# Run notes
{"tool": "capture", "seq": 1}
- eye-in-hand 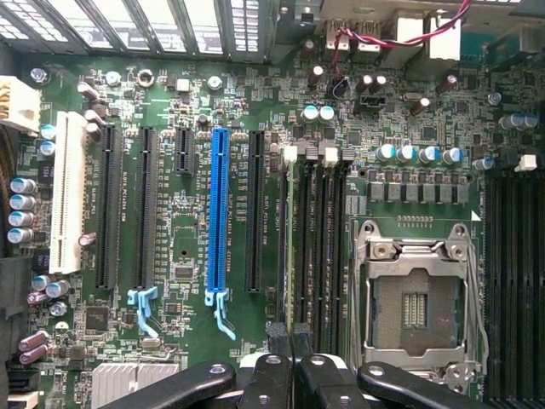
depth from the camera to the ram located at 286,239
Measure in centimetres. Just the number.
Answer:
19.2
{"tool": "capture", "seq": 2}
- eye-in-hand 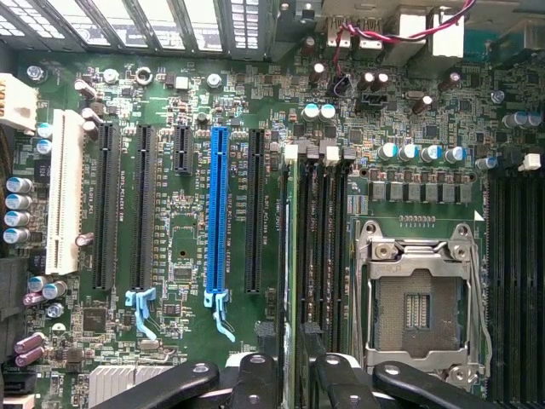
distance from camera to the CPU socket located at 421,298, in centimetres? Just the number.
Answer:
19.3
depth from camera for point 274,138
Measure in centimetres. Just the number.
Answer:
19.4
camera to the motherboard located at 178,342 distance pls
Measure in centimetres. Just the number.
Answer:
18.7
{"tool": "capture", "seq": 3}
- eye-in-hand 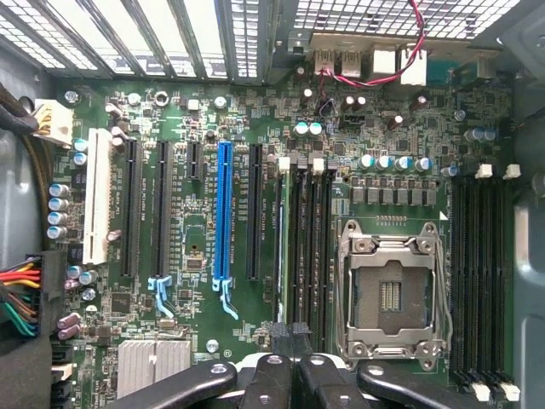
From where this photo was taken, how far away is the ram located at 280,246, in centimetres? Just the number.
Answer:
20.9
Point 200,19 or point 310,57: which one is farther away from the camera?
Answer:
point 310,57
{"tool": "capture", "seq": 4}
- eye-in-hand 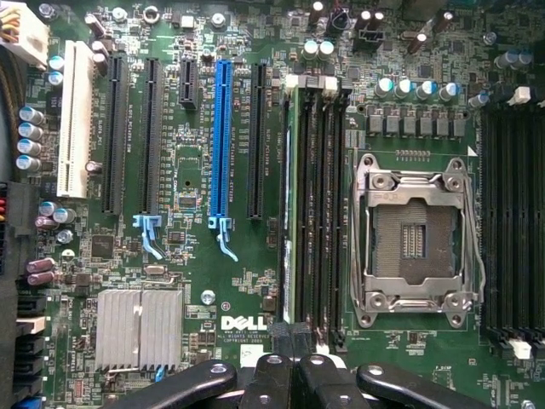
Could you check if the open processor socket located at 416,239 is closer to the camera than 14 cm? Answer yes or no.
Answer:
No
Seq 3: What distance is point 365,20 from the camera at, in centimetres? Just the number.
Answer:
18.7
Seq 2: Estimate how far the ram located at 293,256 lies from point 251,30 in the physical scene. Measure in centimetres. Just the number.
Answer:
11.7
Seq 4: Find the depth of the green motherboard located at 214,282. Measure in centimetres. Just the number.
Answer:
19.5
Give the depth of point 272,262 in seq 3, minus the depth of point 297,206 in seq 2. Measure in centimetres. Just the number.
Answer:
3.9
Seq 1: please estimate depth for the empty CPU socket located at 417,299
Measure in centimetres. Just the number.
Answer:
19.6
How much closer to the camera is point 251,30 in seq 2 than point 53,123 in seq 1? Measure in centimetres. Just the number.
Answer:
2.6
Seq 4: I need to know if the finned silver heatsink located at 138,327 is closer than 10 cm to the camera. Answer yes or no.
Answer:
No
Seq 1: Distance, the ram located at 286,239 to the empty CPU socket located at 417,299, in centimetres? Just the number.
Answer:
8.5
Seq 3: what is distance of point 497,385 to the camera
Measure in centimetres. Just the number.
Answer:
22.0
